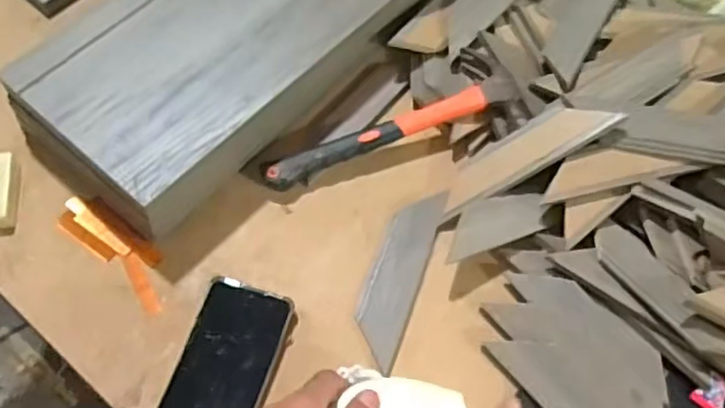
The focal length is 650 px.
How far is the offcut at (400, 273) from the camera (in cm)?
59.8
